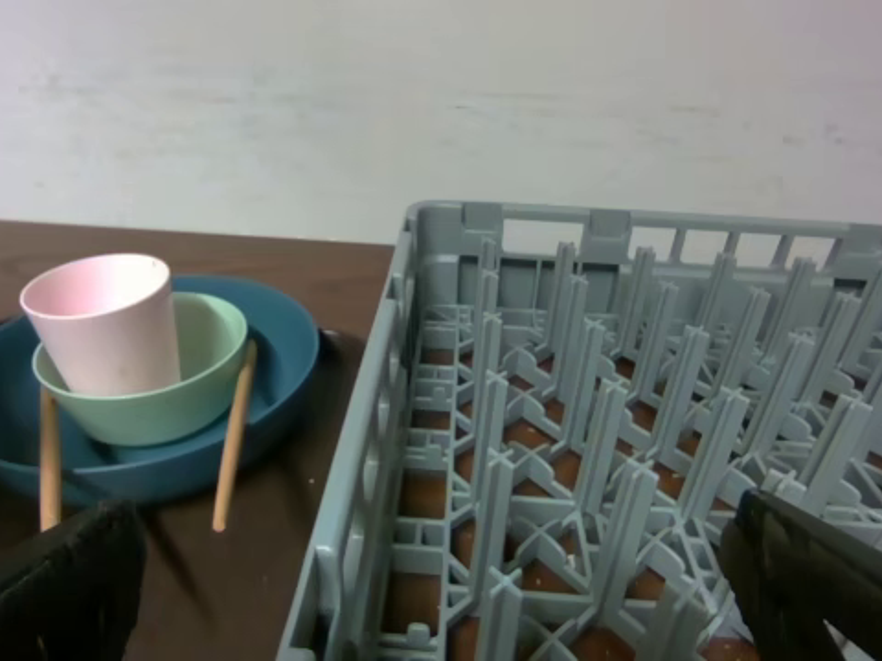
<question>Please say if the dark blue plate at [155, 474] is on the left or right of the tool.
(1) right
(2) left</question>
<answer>(2) left</answer>
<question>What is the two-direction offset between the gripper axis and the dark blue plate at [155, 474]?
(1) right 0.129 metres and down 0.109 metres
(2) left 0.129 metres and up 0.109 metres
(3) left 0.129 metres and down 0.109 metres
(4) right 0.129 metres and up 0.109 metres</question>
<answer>(3) left 0.129 metres and down 0.109 metres</answer>
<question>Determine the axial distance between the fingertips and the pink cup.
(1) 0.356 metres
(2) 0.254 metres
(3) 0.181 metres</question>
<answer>(2) 0.254 metres</answer>
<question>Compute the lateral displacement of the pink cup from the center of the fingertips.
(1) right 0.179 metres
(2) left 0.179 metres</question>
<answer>(2) left 0.179 metres</answer>
